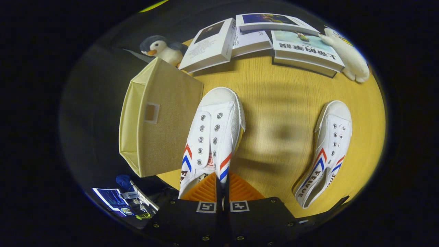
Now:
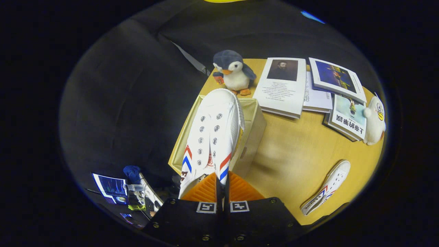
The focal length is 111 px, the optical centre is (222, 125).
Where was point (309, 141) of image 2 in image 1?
[259, 86]
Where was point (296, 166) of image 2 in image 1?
[253, 118]
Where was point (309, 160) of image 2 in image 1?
[267, 106]
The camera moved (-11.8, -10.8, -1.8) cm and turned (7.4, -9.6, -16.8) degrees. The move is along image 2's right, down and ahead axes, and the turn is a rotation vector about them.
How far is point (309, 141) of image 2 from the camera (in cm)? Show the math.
Same point in image 1: (259, 86)
Lens distortion: too large to triangulate
Depth ≈ 27.4 cm
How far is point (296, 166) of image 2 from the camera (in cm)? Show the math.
Same point in image 1: (253, 118)
Lens distortion: too large to triangulate
Depth ≈ 27.0 cm
